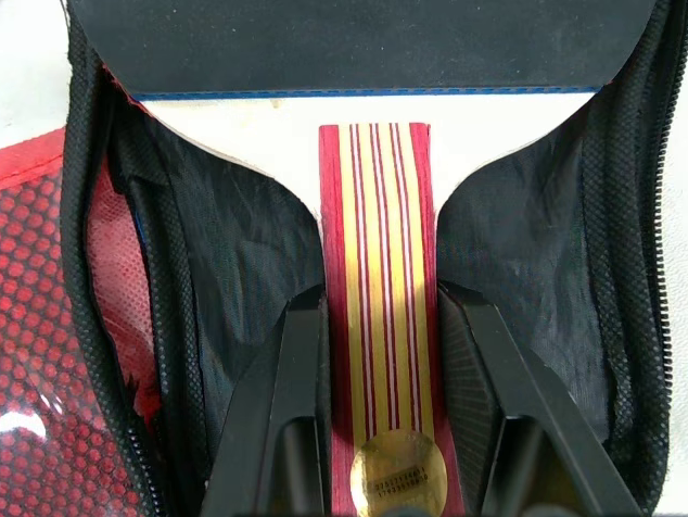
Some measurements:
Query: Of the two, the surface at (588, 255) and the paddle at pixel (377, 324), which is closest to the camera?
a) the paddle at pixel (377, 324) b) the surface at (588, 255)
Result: a) the paddle at pixel (377, 324)
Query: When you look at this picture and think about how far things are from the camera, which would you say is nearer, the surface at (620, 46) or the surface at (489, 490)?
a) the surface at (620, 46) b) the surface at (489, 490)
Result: b) the surface at (489, 490)
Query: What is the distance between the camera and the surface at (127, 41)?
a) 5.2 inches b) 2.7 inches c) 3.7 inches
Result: c) 3.7 inches
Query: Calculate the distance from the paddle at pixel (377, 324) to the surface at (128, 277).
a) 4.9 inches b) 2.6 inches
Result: b) 2.6 inches
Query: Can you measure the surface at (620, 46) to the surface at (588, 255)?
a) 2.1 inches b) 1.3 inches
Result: a) 2.1 inches
